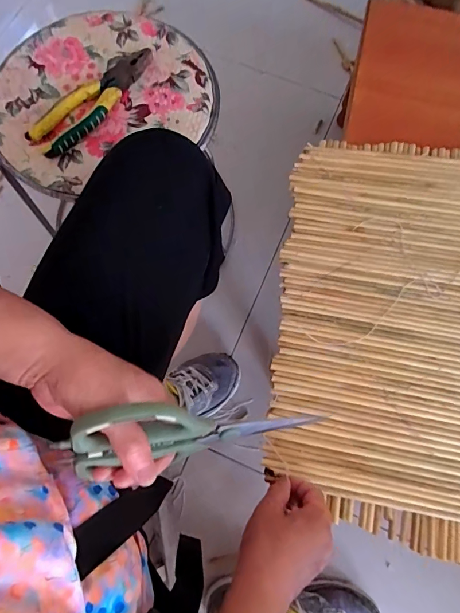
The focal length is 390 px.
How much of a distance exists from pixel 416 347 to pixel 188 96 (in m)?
0.42

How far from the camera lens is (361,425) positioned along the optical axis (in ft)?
1.43

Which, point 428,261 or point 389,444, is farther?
point 428,261

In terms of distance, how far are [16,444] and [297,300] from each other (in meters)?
0.33

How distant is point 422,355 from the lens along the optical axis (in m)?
0.46

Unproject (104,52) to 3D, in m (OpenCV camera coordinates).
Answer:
(-0.167, -0.340, 0.518)

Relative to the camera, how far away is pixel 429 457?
0.43m

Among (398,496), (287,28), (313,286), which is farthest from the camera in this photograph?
(287,28)

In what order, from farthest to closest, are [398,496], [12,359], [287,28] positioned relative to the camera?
[287,28] → [398,496] → [12,359]

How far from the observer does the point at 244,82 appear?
3.448ft

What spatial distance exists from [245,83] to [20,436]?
1.06m

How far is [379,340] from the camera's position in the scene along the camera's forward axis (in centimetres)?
46.4

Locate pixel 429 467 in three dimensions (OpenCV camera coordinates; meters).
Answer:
(0.220, 0.178, 0.427)

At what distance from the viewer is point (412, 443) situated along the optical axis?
0.43m

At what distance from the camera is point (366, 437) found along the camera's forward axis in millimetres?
433

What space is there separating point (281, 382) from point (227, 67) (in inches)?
36.88

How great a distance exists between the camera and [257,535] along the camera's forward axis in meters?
0.33

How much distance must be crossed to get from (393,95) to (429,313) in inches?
13.51

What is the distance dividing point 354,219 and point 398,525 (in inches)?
14.29

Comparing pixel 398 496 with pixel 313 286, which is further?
pixel 313 286

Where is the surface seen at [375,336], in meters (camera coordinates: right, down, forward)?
(0.175, 0.036, 0.465)

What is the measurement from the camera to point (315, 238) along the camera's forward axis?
19.91 inches

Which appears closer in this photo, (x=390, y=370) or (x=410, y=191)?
(x=390, y=370)
